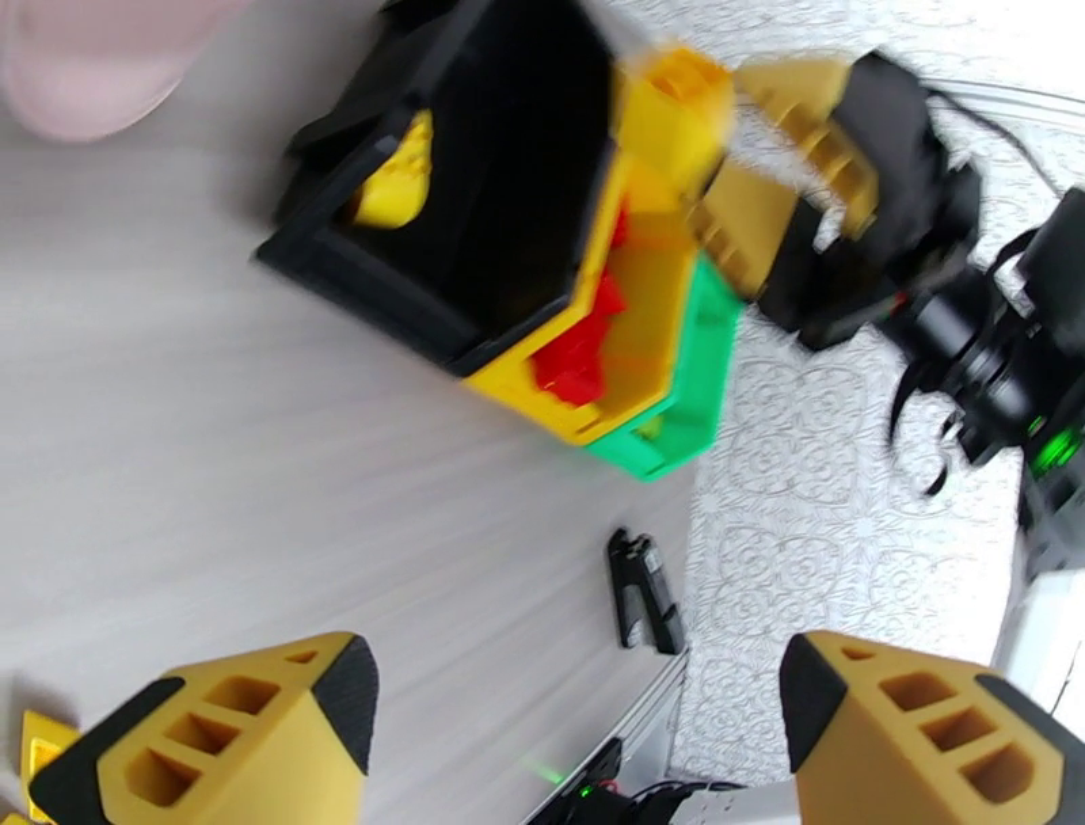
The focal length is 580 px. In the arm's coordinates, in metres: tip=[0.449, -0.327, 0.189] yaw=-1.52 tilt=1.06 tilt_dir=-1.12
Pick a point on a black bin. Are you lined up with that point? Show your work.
Black bin: pixel (510, 75)
Spot straight below the gripper: (180, 495)
Offset right in the picture: about 0.170 m
Offset up in the picture: about 0.204 m
Picture right, in the arm's axes = (cos(yaw), sin(yaw)) = (cos(-1.52), sin(-1.52)) = (0.051, -0.999)
Picture up, in the arm's axes = (-sin(yaw), cos(yaw)) = (0.999, 0.051)
Move = offset right * picture right + offset up * picture up = 0.170 * (0.051, -0.999) + 0.204 * (0.999, 0.051) = (0.212, -0.159) m
New position = tip + move = (0.449, -0.327) + (0.212, -0.159) = (0.661, -0.486) m
Length of the move = sqrt(0.212^2 + (-0.159)^2) = 0.265 m
Lined up (within 0.02 m)? 0.265 >= 0.02, so no
